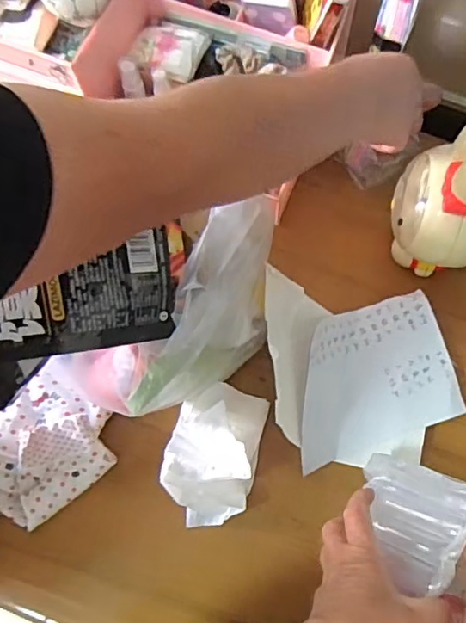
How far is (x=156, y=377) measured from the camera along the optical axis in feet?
1.533

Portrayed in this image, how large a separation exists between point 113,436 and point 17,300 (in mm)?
219

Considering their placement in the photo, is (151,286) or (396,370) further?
(396,370)

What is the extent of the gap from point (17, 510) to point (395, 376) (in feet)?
1.351

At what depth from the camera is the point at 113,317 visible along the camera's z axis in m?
0.453

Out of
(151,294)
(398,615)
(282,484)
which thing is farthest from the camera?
(282,484)

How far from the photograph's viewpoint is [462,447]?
572mm

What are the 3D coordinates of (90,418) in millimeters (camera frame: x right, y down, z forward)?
(-142, 110, 570)

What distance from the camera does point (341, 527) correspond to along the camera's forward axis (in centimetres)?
43.1

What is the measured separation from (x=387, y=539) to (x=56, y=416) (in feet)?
1.122

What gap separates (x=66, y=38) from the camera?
612 millimetres

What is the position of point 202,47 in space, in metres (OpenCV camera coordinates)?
(-0.030, -0.281, 0.626)

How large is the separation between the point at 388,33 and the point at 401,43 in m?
0.016

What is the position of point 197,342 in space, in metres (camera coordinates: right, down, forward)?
(-0.029, 0.027, 0.469)

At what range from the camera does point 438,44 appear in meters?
0.677

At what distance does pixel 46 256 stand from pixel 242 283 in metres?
0.253

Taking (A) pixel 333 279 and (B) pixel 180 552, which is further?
(A) pixel 333 279

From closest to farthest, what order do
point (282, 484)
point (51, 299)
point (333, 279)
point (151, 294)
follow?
point (51, 299) < point (151, 294) < point (282, 484) < point (333, 279)

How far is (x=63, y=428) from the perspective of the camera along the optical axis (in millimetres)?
558

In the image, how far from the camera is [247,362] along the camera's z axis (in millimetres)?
589

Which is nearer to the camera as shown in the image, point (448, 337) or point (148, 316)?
point (148, 316)

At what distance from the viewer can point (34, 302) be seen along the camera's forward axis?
42.6cm

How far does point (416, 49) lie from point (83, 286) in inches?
20.27
